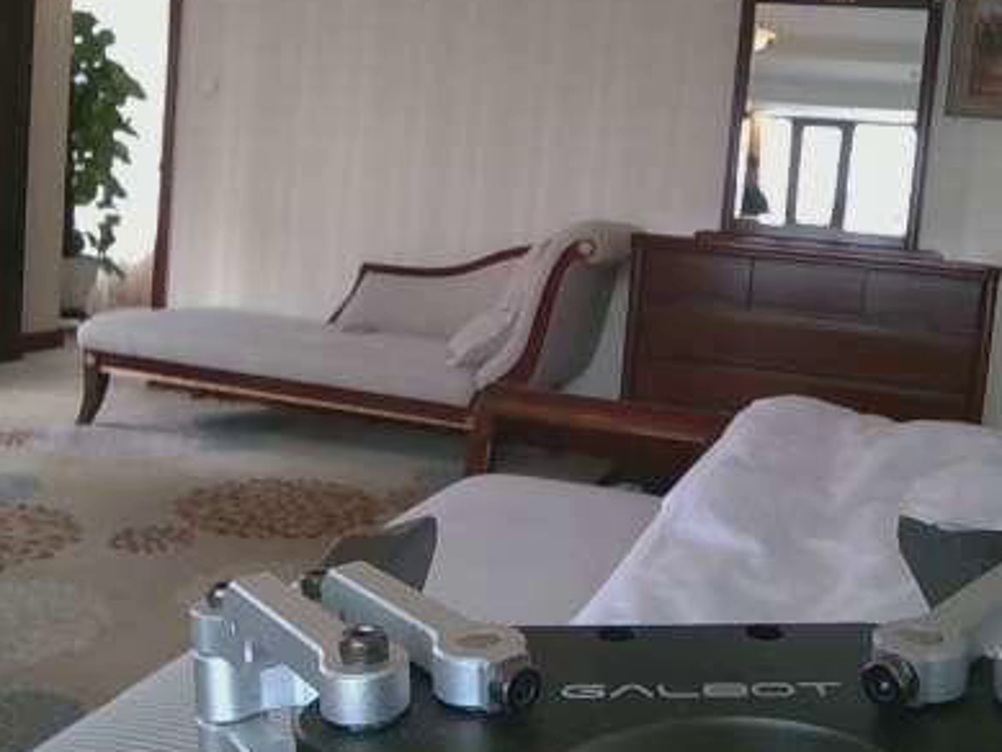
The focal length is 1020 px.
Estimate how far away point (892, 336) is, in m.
3.129
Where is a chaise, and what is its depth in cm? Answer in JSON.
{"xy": [418, 356], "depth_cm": 330.9}
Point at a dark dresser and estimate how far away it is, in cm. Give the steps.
Pixel: (740, 318)
Edge pixels: (629, 312), (988, 348)
Apparent size = √((988 - 629)² + (348 - 312)²) = 361 px
Actual size ≈ 111.3 cm
Distance from the camera = focal length × actual size / apparent size = 1020 × 111.3 / 361 = 314.5 cm
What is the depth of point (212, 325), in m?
3.567
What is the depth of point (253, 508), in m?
2.803
